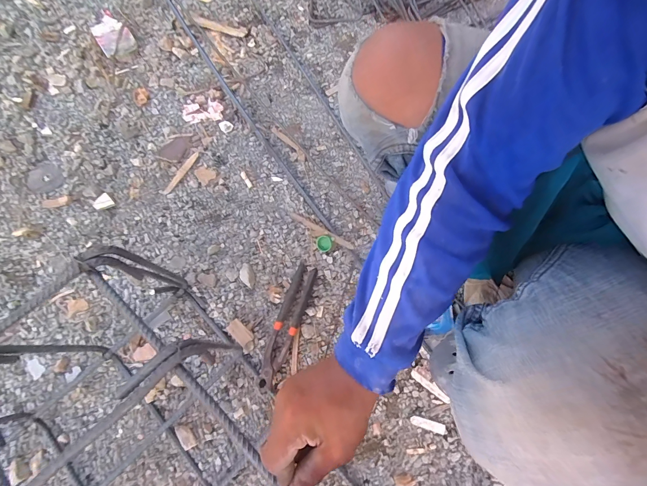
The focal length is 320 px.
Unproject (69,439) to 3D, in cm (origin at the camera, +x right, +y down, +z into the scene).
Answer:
(-42.6, 32.9, 53.2)

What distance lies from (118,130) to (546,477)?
2.802 feet

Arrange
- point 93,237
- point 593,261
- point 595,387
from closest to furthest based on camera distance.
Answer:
point 595,387
point 593,261
point 93,237

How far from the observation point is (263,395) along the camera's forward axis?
55.3cm

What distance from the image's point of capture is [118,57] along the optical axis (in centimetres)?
72.3

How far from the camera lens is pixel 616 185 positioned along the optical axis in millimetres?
234

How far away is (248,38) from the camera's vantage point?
768mm

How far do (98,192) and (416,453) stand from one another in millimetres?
770

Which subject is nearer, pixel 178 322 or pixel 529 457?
pixel 529 457

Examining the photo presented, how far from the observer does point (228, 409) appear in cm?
54.3

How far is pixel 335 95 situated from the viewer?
2.347 feet

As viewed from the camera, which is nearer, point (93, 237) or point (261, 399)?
point (261, 399)

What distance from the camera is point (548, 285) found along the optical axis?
258mm

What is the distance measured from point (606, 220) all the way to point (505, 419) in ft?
0.80

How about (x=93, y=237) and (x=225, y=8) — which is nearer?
(x=93, y=237)

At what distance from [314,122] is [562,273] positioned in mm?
564

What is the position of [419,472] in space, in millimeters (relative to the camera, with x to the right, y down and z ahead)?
(156, 372, 516)

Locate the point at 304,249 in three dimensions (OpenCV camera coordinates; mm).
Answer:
(-37, 13, 620)

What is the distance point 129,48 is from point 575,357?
956 millimetres

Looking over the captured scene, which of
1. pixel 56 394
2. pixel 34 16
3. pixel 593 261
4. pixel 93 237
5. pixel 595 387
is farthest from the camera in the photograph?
pixel 34 16

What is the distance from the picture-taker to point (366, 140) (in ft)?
1.05

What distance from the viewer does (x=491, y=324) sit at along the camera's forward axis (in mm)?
251

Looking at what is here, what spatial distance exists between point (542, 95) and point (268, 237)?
1.625ft
